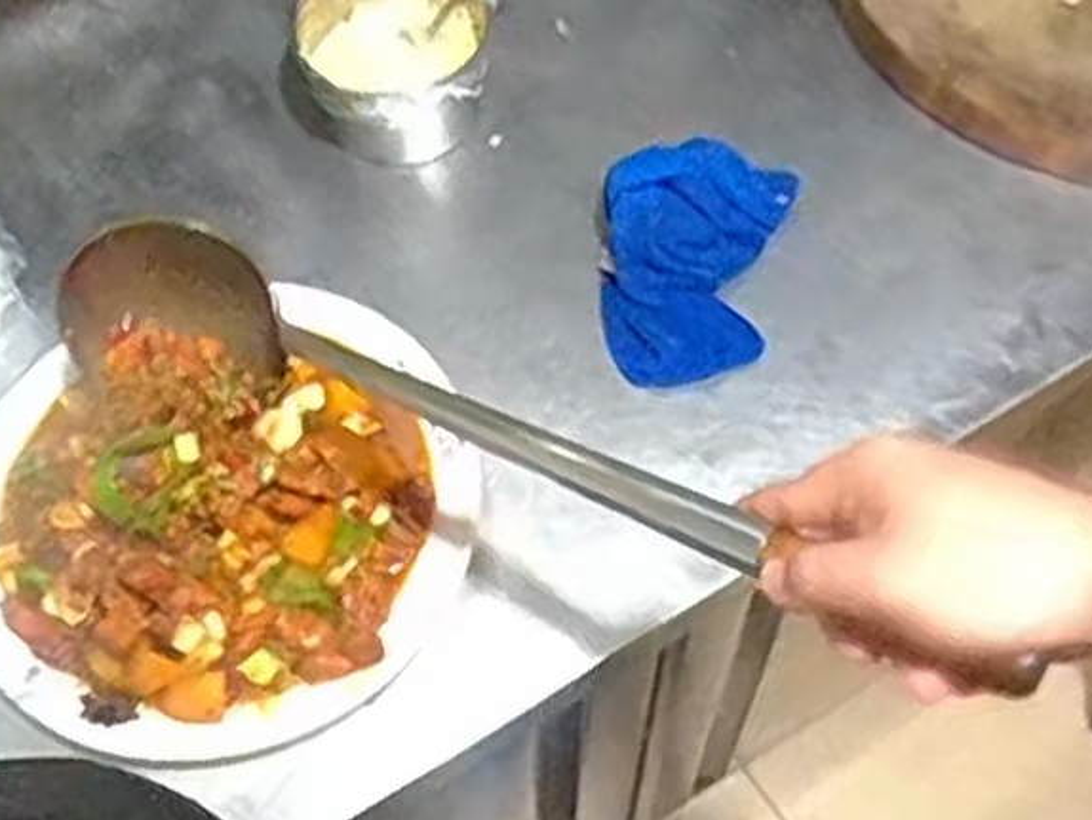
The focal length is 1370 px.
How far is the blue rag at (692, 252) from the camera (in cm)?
86.4
